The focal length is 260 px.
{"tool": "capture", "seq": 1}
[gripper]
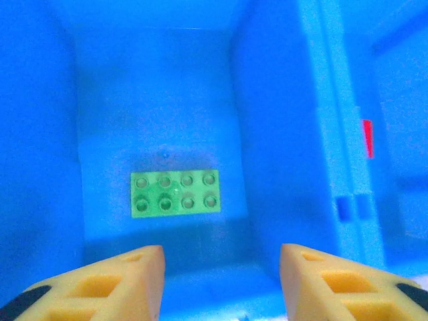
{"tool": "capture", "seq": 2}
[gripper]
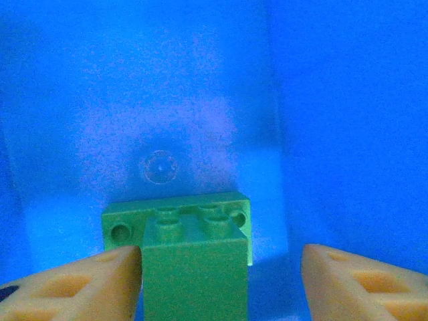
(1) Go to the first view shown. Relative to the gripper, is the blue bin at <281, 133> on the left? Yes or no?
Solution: no
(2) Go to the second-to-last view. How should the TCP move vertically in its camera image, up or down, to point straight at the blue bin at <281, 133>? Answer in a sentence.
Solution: Camera frame says up.
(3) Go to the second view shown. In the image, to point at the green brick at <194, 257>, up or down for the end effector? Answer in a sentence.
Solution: The gripper should go up.
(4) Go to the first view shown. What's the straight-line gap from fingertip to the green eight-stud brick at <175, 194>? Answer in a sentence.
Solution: That's about 99 mm.
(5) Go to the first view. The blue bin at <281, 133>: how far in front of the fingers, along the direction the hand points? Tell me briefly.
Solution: 78 mm or so.
